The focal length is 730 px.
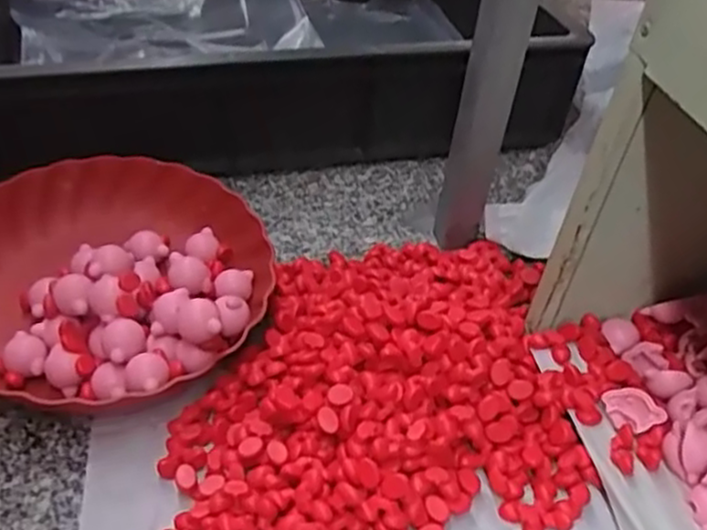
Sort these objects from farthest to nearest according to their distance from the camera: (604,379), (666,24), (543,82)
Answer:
(543,82) → (604,379) → (666,24)

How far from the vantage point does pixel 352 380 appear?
475mm

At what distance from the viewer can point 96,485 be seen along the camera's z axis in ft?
1.478

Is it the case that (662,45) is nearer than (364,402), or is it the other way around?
(662,45)

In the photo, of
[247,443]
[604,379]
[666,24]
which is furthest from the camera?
[604,379]

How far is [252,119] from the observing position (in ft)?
2.069

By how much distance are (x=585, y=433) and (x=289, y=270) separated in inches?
9.96

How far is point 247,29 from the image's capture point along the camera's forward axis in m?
0.916

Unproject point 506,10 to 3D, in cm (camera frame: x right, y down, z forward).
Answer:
(10.5, -17.5, 50.6)

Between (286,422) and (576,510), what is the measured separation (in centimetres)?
19.1

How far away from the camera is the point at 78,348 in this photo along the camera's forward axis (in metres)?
0.488

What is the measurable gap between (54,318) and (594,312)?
38.9cm

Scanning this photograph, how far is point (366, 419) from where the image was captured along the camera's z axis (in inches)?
17.97

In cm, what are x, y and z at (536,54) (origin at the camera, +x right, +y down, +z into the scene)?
(17.7, -20.4, 71.4)

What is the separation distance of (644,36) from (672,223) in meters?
0.142

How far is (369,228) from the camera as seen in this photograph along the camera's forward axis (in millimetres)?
664

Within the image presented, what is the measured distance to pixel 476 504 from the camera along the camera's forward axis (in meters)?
0.469

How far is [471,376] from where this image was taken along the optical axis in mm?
493

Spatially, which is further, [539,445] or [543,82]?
[543,82]

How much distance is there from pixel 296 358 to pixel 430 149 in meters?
0.327

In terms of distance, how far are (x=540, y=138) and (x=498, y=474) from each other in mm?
423

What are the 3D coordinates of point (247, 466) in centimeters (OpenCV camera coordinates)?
(-6.5, 12.5, 44.7)
